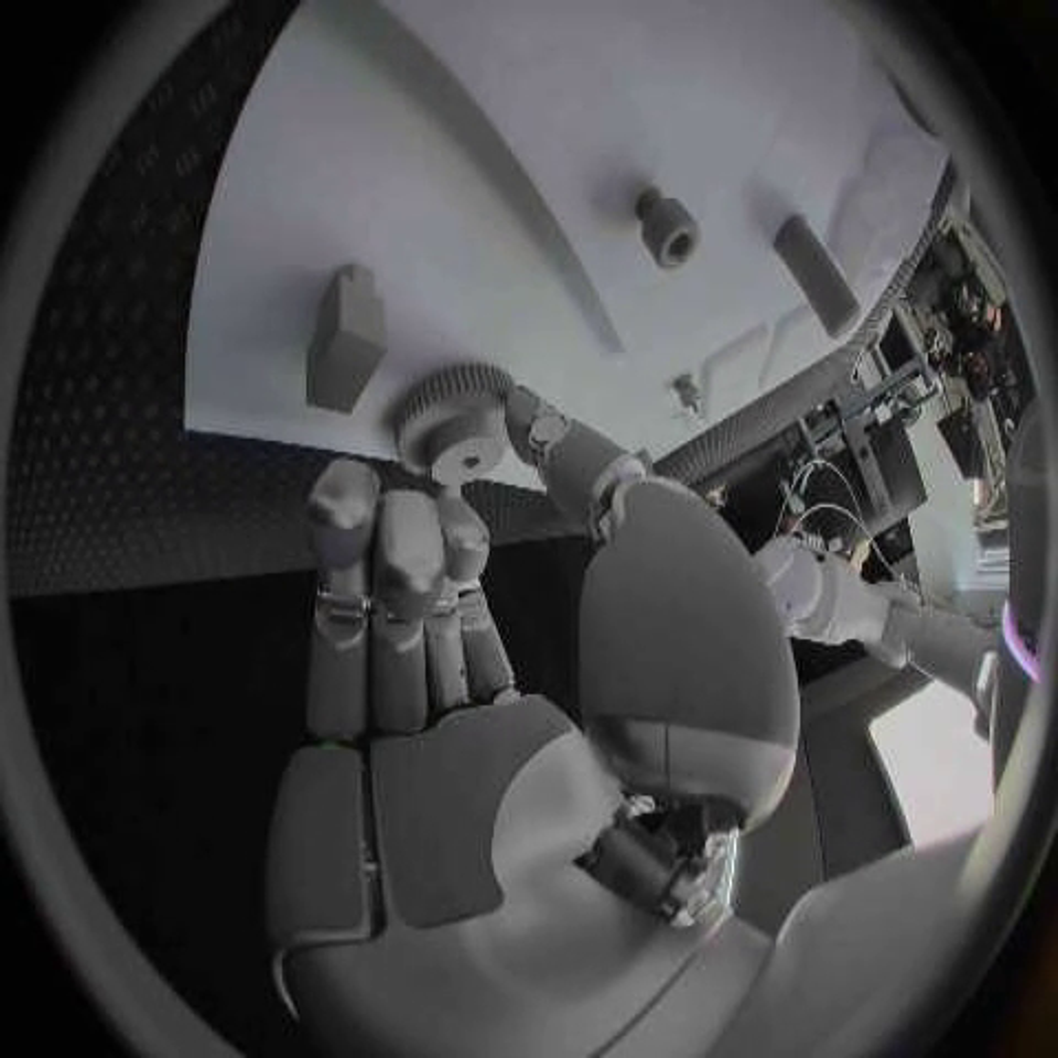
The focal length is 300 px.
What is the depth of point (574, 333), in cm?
11.3
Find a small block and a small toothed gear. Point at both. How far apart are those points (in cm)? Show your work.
Small block: at (344, 333), depth ≈ 4.9 cm
Small toothed gear: at (450, 417), depth ≈ 11.1 cm
Difference in the image plane ≈ 0.9 cm
Depth difference = 11.1 − 4.9 = 6.2 cm
Total distance = √(difference in the image plane² + depth difference²) = √(0.9² + 6.2²) = 6.3 cm
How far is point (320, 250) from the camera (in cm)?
5.0
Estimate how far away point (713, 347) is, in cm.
15.0
